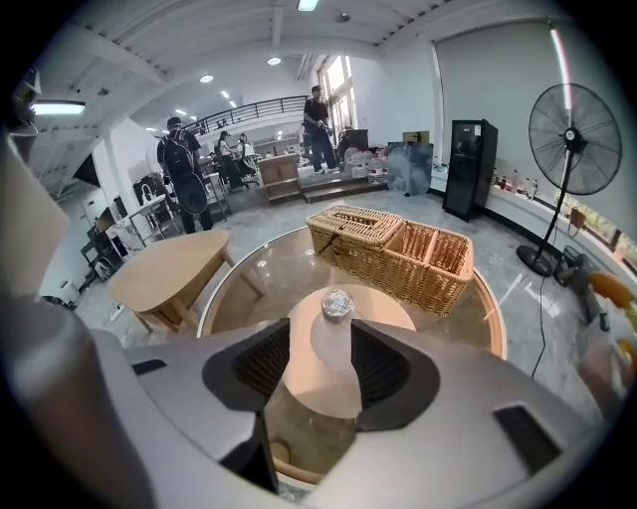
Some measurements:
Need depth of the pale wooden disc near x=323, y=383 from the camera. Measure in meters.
0.359 m
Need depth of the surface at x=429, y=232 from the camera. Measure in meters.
0.272 m
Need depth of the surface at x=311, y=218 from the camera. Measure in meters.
0.350 m
